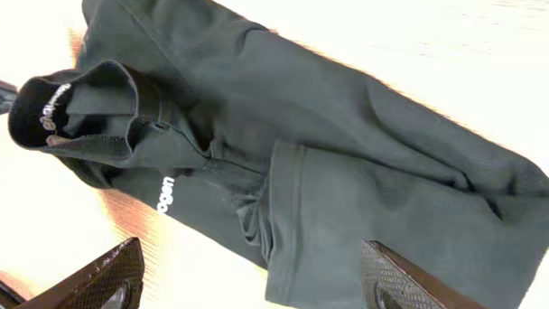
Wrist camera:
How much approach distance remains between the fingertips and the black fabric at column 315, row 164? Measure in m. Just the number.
0.090

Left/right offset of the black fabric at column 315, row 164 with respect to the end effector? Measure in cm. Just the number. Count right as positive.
3.6

